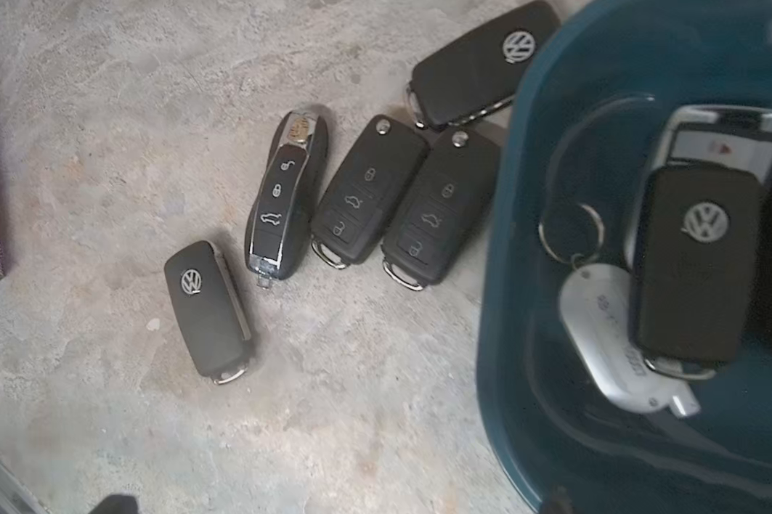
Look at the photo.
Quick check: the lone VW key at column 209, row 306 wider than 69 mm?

No

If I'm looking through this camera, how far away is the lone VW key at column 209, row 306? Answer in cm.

25.4

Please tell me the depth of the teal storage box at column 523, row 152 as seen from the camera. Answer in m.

0.160

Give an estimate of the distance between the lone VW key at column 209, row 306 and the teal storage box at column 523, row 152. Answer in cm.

17.0

